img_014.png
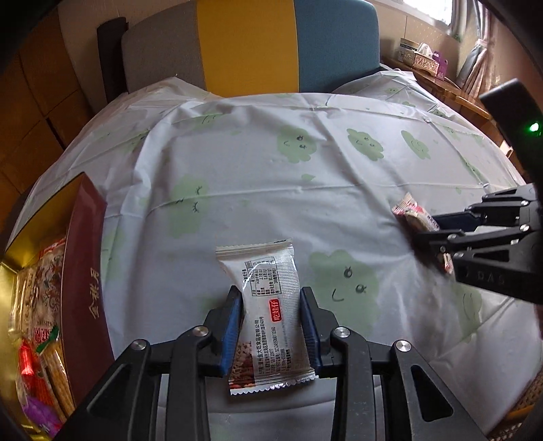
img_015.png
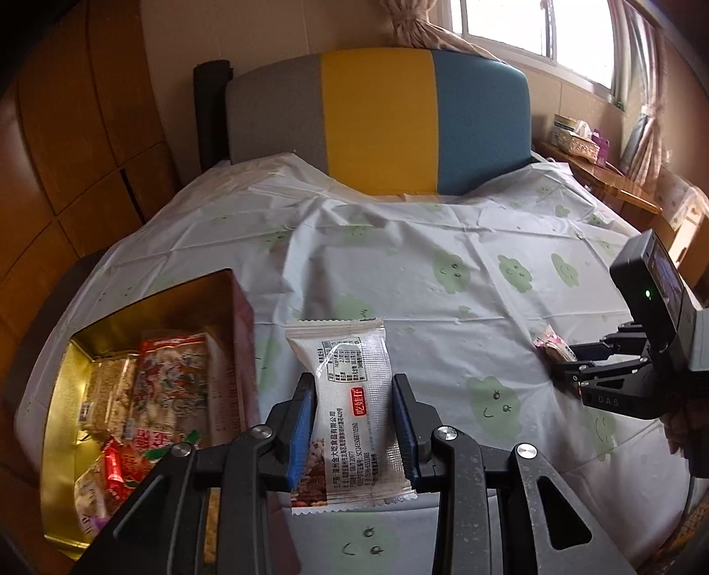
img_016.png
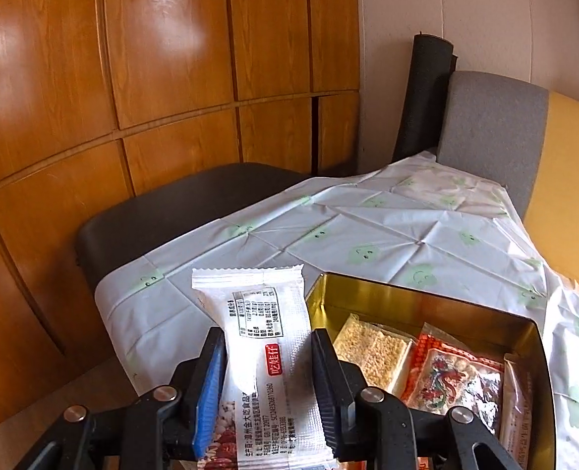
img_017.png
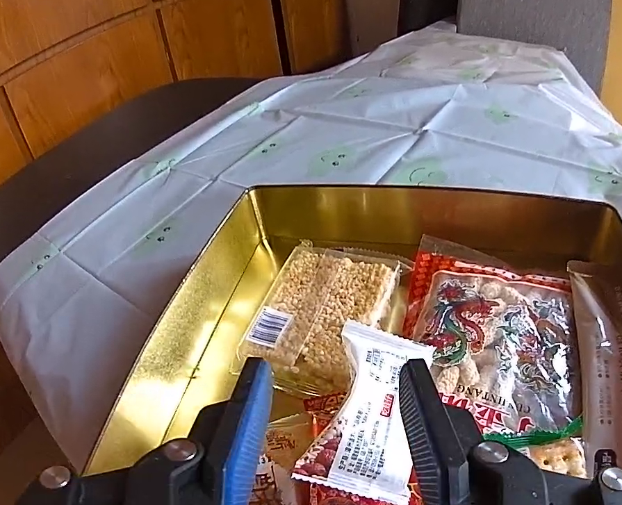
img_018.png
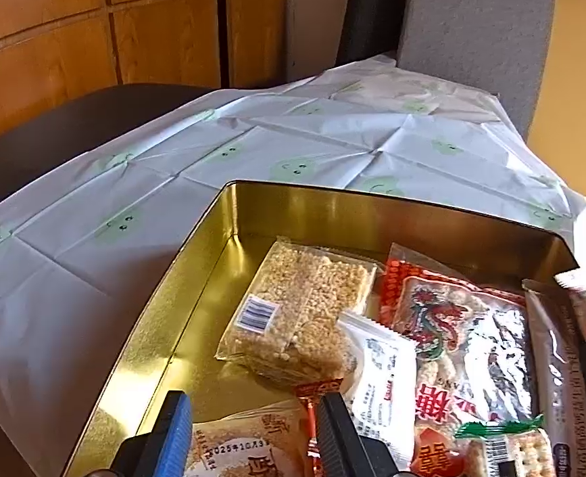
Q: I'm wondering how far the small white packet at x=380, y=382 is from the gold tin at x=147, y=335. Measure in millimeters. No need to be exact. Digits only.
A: 124
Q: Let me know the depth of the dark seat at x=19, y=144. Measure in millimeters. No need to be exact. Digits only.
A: 550
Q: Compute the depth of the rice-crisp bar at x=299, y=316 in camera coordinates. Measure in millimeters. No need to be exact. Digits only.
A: 245
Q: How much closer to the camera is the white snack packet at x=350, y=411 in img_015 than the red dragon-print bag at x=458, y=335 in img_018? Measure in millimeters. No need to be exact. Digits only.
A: 129
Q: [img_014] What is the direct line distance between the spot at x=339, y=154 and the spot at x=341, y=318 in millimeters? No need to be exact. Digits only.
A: 170
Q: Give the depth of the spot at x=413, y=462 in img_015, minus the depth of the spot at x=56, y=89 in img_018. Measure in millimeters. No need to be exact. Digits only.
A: -649
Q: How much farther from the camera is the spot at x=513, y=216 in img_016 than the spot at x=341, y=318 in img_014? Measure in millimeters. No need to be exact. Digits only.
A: 554
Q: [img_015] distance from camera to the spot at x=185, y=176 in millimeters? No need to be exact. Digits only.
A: 1127
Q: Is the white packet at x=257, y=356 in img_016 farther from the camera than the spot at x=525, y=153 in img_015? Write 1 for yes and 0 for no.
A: 0
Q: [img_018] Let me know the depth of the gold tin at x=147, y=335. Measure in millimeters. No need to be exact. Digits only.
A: 209
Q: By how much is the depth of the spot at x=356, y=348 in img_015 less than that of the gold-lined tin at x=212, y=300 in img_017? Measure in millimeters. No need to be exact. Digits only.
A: 158
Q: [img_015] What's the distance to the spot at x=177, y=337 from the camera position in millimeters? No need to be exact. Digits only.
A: 243
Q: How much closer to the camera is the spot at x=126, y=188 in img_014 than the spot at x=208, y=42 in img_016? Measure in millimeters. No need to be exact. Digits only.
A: 527
